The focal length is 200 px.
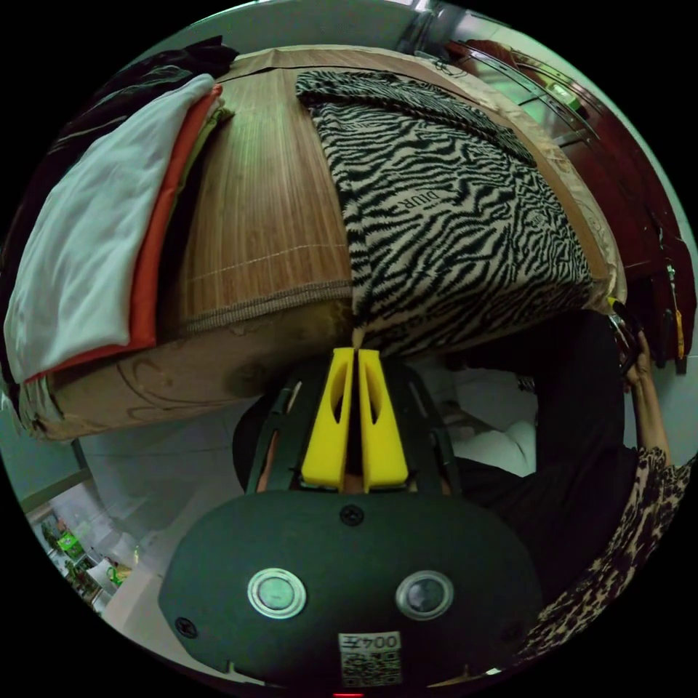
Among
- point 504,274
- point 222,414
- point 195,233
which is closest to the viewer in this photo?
point 195,233

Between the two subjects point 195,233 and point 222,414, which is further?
point 222,414

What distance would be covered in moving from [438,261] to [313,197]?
15.3 centimetres

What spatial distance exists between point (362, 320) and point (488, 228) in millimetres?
237

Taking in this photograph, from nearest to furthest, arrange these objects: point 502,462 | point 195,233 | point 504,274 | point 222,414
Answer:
point 195,233 → point 504,274 → point 502,462 → point 222,414

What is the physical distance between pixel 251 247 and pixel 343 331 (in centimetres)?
12.7

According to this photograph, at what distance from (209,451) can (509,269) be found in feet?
3.820

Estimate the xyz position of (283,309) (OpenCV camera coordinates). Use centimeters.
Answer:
(-6.0, -4.2, 17.5)

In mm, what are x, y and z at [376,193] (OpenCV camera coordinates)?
(30, -191, 196)

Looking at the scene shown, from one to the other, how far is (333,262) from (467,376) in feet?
3.468

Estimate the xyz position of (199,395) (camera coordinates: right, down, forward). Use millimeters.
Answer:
(-207, 53, 234)

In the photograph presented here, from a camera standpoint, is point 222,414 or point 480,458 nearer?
point 480,458

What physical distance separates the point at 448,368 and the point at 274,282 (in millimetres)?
991

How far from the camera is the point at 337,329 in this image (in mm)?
206

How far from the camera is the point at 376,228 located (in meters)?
0.191

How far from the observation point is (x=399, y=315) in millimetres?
207

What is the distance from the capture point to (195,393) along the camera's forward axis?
22.7 cm

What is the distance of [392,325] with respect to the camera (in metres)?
0.213

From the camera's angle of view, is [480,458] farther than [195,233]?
Yes

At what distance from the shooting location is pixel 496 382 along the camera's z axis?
3.356ft

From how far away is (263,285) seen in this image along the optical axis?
0.170m

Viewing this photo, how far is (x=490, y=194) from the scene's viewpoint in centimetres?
23.2

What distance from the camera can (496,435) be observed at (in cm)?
37.9
